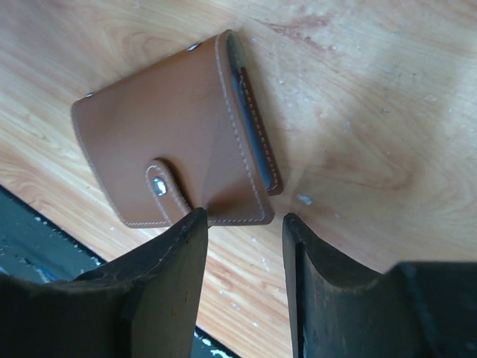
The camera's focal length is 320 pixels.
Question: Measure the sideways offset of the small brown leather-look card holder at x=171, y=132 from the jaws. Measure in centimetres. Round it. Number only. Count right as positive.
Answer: -3

